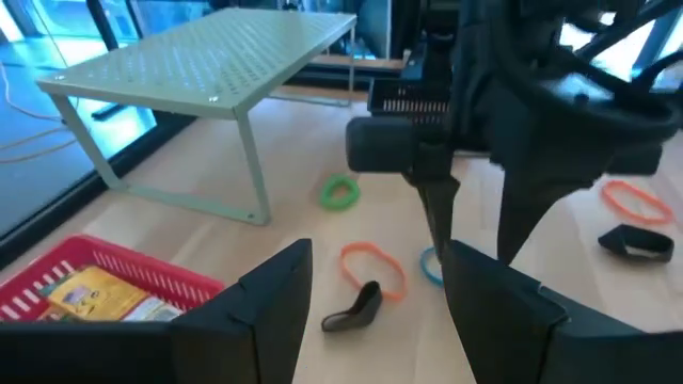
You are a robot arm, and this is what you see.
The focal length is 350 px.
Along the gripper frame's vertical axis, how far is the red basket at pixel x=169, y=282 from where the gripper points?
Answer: Down by 8.7 cm.
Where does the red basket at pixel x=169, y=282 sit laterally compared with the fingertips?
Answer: Left by 13.6 cm.
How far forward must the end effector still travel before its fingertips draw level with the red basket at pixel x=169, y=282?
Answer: 11.3 cm.
